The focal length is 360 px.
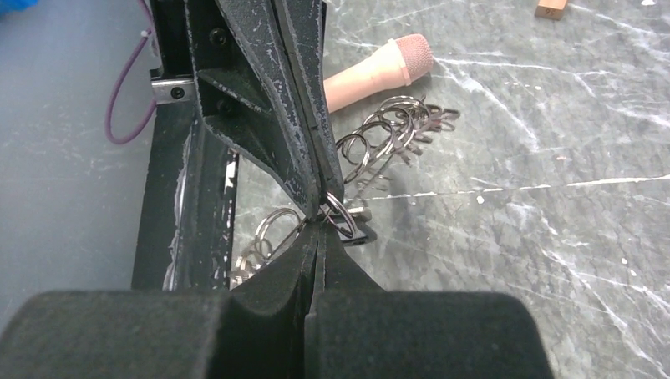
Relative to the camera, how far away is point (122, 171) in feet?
1.484

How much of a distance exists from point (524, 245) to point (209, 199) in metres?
0.326

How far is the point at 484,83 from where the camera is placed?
1.216ft

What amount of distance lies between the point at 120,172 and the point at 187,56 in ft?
1.170

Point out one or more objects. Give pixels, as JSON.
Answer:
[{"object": "ring", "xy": [342, 217]}]

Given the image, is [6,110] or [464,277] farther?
[6,110]

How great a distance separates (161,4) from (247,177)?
274 mm

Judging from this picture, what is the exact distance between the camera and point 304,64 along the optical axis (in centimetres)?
12.2

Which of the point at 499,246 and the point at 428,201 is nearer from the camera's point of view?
the point at 499,246

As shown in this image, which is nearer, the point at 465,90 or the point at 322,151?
the point at 322,151

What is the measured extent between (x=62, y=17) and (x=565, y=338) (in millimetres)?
792

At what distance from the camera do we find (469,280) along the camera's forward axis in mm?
324

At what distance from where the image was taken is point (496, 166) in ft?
1.133

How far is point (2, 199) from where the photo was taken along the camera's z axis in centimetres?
49.4

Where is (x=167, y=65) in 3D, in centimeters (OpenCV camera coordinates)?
(-7.4, -5.5, 15.8)

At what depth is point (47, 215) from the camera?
1.528ft

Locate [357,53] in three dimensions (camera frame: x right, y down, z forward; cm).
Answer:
(2.7, -15.9, 41.8)

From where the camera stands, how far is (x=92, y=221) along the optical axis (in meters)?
0.443
